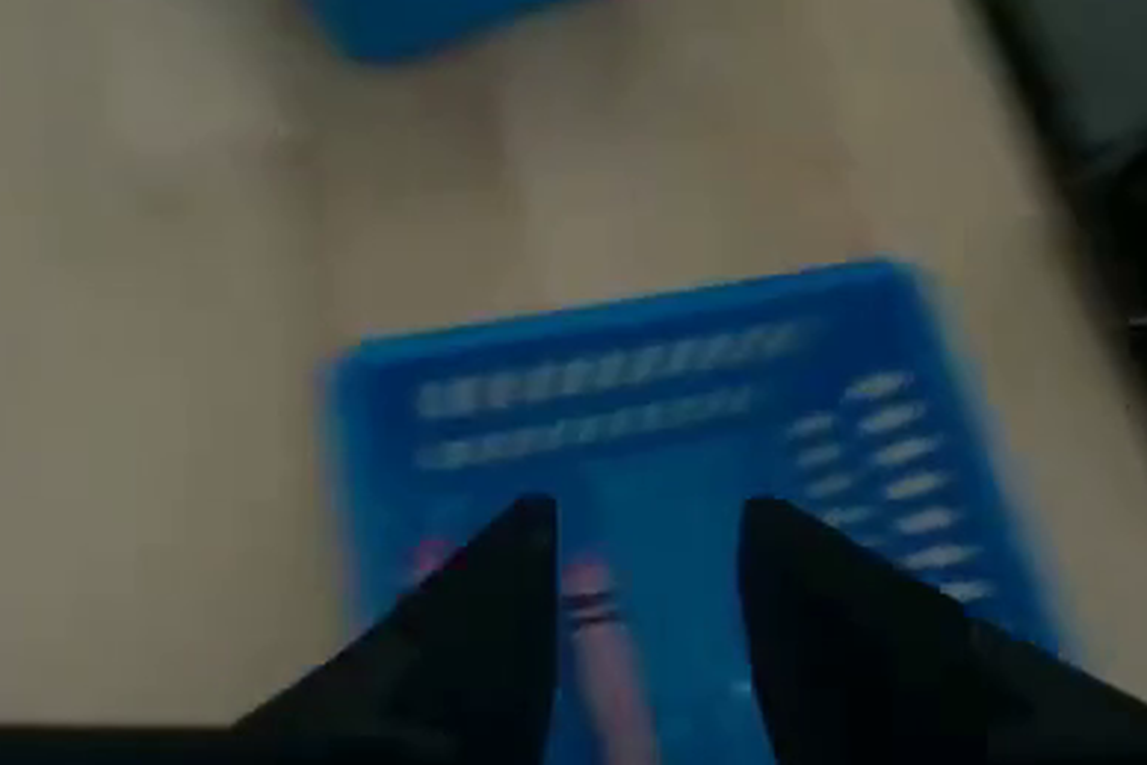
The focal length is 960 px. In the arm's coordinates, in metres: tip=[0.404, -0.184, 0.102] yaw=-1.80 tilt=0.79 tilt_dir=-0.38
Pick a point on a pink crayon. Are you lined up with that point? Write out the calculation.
Pink crayon: at (604, 648)
Where the gripper would land, going straight down: (542, 667)
Gap right in the picture ≈ 0.011 m
Gap up in the picture ≈ 0.004 m
Picture right, in the arm's axes = (cos(yaw), sin(yaw)) = (cos(-1.80), sin(-1.80)) = (-0.227, -0.974)
Picture up, in the arm's axes = (-sin(yaw), cos(yaw)) = (0.974, -0.227)
Move = gap right × picture right + gap up × picture up = 0.011 × (-0.227, -0.974) + 0.004 × (0.974, -0.227) = (0.001, -0.012) m
Goal = tip + move = (0.404, -0.184) + (0.001, -0.012) = (0.405, -0.196) m
Distance to move = √(0.001² + (-0.012)²) = 0.012 m
Lined up (within 0.02 m)? 0.012 < 0.02, so yes
